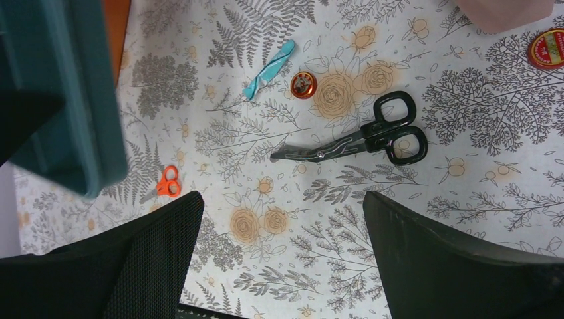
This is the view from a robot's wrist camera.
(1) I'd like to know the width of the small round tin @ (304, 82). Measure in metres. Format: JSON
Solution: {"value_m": 0.026}
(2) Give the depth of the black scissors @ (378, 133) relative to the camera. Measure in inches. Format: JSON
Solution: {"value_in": 9.7}
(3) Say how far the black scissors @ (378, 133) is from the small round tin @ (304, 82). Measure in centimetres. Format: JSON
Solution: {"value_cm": 8.5}
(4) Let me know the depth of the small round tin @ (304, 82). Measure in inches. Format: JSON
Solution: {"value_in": 10.8}
